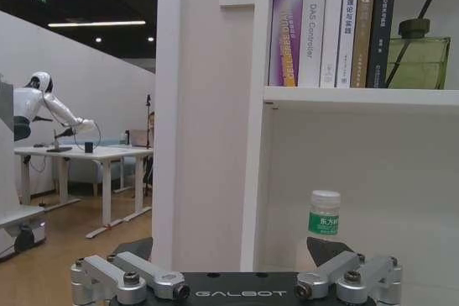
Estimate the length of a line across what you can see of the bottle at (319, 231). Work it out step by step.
Actual size ≈ 4.1 cm
Edge pixels: (308, 228), (337, 236)
Size in the image = √((337 - 308)² + (236 - 228)²) = 30 px
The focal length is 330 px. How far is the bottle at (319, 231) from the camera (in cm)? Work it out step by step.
Distance = focal length × actual size / size in the image = 330 × 4.1 / 30 = 45.1 cm
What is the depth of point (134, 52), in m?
6.29
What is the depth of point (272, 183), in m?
0.69
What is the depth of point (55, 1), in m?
6.29
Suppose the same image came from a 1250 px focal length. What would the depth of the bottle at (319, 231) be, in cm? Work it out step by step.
Distance = focal length × actual size / size in the image = 1250 × 4.1 / 30 = 170.8 cm
